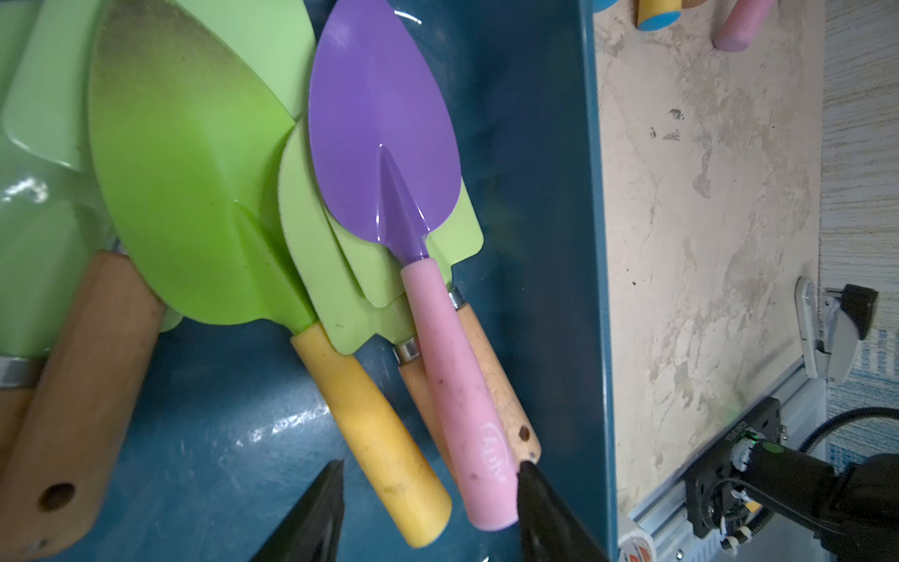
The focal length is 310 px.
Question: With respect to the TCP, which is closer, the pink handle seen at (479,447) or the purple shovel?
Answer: the pink handle

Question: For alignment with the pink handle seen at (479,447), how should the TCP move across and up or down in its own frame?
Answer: 1.7 cm to the right, then 2.5 cm down

